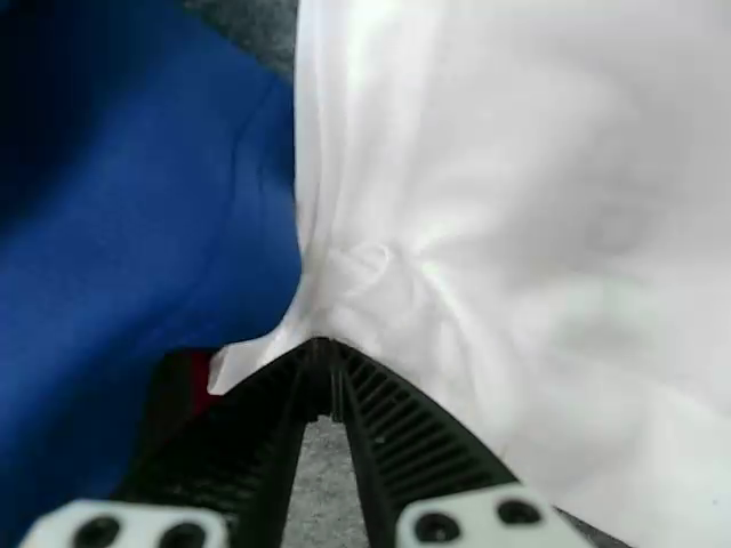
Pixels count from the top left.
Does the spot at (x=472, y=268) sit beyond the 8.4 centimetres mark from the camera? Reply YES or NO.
YES
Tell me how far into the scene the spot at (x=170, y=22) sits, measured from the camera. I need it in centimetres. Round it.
9 centimetres
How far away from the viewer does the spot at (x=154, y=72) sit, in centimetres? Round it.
8 centimetres
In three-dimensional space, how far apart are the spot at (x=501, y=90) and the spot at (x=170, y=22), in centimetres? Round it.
7 centimetres
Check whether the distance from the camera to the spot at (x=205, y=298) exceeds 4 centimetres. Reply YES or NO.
YES
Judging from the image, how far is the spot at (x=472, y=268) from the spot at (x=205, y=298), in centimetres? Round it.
7 centimetres
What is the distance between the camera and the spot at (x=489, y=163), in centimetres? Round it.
12 centimetres
